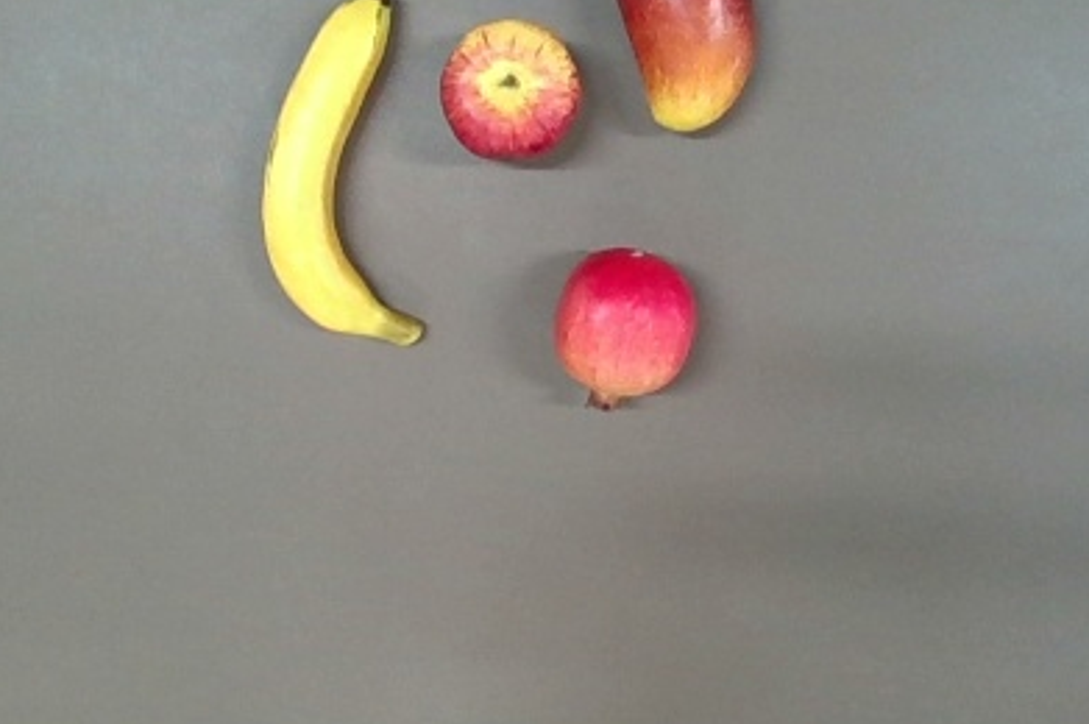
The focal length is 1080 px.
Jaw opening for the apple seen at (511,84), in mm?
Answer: 70 millimetres.
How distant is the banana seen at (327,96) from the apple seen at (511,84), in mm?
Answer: 104 millimetres.
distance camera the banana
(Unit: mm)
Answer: 575 millimetres.
